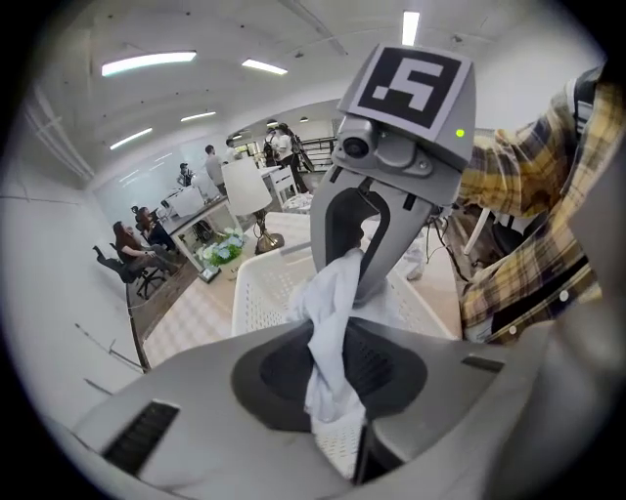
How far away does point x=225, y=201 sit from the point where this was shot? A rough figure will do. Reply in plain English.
Roughly 1517 millimeters from the viewpoint.
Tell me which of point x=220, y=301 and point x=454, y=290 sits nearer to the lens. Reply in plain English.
Looks like point x=454, y=290.
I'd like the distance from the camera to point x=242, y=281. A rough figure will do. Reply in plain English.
It's 252 millimeters away.
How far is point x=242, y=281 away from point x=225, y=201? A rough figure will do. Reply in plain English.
Looks like 1737 millimeters.
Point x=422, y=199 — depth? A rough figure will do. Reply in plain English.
93 millimeters or so.
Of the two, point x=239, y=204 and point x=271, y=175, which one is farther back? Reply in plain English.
Point x=271, y=175 is more distant.
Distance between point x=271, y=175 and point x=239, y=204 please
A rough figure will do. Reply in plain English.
~1349 millimeters
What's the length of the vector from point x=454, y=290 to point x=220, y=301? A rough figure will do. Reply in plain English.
My estimate is 800 millimeters.
